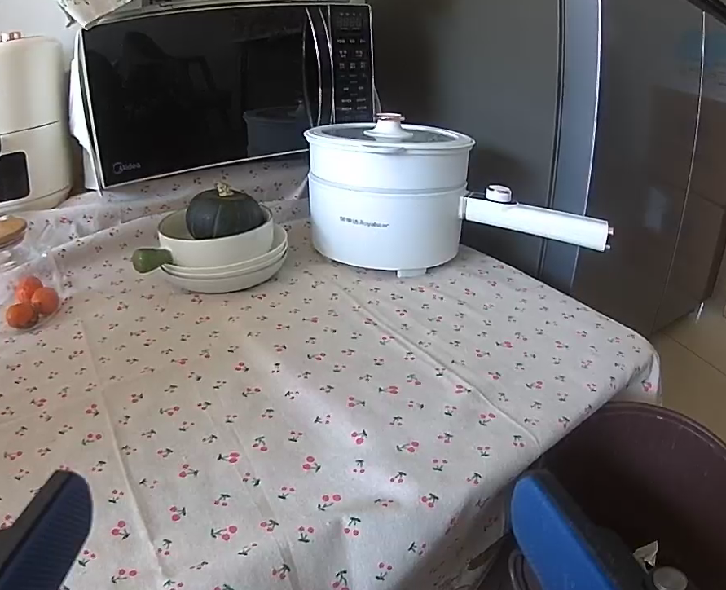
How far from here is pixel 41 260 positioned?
0.609m

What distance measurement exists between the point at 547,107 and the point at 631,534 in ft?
1.984

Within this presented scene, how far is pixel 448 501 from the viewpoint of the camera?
32.9 cm

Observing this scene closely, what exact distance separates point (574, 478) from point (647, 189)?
551mm

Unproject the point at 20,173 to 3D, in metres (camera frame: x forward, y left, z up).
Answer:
(0.616, 0.509, 0.198)

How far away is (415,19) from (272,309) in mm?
677

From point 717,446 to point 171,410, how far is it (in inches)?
21.58

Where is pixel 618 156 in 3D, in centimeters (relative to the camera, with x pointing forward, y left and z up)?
(68.5, -40.0, 21.7)

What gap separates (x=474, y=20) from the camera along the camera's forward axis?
76.0cm

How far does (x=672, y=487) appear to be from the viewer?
0.457 m

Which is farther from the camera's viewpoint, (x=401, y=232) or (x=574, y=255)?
(x=574, y=255)

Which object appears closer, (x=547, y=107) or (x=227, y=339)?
(x=227, y=339)

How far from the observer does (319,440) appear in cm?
39.2

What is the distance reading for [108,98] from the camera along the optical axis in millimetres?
581

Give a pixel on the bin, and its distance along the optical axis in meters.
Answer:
[672, 467], 0.455 meters

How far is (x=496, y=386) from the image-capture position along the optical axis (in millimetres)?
448

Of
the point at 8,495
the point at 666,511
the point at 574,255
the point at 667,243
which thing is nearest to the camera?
the point at 8,495

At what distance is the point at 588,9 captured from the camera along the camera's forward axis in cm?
56.7
